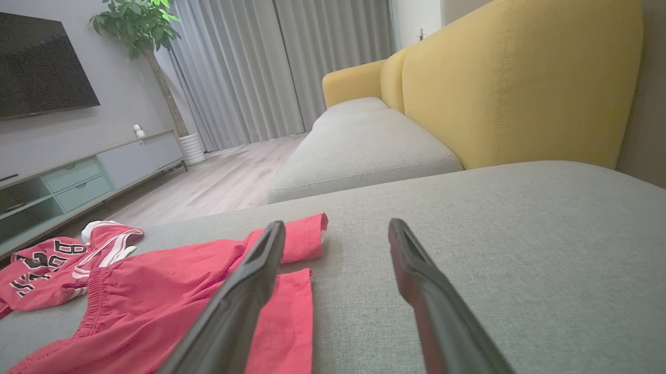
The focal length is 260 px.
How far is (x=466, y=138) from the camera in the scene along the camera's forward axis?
0.675m

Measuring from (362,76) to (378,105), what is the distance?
39.46 inches

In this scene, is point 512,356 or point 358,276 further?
point 358,276

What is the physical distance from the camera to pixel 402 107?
5.390ft

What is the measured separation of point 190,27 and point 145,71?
898 millimetres

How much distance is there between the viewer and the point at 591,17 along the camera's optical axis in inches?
17.54

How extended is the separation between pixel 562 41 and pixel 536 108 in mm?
126

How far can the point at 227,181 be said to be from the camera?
7.425 ft

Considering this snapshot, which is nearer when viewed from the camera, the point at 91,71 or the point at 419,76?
the point at 419,76

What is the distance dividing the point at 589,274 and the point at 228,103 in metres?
4.299

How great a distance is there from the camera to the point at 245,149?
358.6cm

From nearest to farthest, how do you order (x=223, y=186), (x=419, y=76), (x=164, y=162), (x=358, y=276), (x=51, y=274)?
(x=358, y=276)
(x=51, y=274)
(x=419, y=76)
(x=223, y=186)
(x=164, y=162)

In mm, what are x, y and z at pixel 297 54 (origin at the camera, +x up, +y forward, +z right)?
(2077, 3452, -483)

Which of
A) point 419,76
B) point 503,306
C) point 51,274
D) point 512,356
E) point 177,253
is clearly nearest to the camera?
point 512,356

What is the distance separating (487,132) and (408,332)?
21.97 inches

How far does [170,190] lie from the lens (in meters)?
2.388

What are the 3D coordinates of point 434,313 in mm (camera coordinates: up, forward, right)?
(-29, 71, 28)

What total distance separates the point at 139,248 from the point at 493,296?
542 millimetres

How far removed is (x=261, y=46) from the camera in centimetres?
342.6

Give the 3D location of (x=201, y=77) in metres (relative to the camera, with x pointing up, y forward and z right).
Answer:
(1.872, 3.623, -1.893)

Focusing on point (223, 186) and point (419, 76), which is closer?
point (419, 76)

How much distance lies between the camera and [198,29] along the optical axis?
11.015ft

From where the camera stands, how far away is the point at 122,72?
106.97 inches
